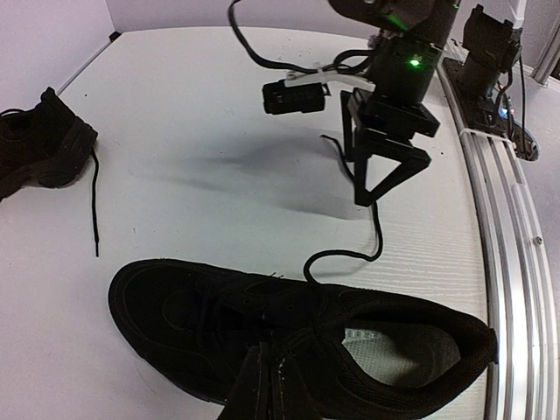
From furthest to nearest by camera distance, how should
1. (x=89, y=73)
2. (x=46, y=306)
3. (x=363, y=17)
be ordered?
(x=89, y=73)
(x=46, y=306)
(x=363, y=17)

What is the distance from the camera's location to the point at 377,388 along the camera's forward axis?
0.431ft

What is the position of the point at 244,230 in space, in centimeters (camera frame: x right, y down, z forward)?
(-2.7, 2.5, 29.0)

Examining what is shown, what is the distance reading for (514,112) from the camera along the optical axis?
383mm

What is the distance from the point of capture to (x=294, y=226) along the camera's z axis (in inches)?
11.50

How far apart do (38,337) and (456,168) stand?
0.524 meters

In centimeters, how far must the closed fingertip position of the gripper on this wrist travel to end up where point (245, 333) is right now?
7.3

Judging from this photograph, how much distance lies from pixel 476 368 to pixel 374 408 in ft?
0.191

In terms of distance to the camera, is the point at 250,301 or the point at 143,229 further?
the point at 143,229

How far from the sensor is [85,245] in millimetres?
283

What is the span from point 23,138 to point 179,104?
22.6cm

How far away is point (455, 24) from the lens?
1.526 ft

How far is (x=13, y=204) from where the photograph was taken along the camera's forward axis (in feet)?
1.042

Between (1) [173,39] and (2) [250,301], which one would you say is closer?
(2) [250,301]

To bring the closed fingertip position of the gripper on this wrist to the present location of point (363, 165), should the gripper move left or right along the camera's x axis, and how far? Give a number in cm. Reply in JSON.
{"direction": "right", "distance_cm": 7.3}

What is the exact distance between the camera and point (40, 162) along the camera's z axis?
29.0 centimetres

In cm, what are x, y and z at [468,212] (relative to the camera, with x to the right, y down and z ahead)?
(22.7, 0.9, 29.5)

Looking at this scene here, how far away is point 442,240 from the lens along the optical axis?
0.277 meters

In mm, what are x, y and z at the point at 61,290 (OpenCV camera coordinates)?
(-224, 92, 253)

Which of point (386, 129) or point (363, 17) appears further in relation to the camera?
point (386, 129)

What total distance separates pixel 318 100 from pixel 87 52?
0.632m

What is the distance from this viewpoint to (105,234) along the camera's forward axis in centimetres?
29.0

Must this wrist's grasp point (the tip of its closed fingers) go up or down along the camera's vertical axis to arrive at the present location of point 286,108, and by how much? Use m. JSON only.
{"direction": "up", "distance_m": 0.134}

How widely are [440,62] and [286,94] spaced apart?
1.371ft

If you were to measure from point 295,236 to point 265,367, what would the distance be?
209mm

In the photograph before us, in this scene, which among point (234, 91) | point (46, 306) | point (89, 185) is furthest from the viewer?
point (234, 91)

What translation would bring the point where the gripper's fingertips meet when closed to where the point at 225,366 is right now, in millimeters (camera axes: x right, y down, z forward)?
(-29, 46, 68)
